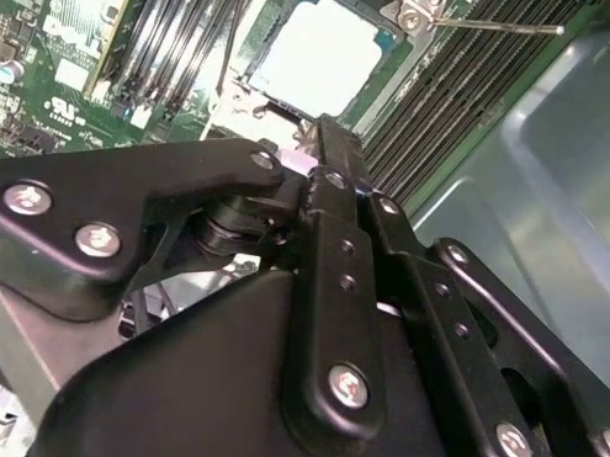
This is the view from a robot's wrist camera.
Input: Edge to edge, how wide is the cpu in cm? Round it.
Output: Probably around 4 cm.
